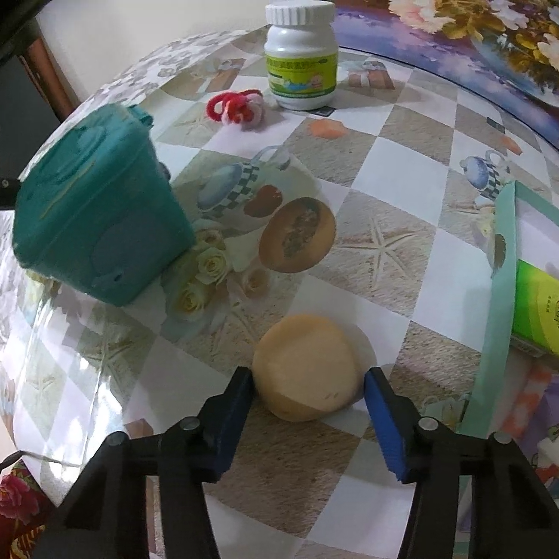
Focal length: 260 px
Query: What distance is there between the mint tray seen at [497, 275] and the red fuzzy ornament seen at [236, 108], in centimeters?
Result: 21.8cm
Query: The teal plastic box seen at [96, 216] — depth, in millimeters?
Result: 76mm
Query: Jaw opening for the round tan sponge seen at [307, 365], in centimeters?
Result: 4.8cm
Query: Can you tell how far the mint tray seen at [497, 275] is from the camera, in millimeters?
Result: 129mm
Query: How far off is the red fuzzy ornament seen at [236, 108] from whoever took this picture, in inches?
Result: 6.2in
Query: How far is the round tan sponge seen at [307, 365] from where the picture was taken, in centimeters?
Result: 11.4cm
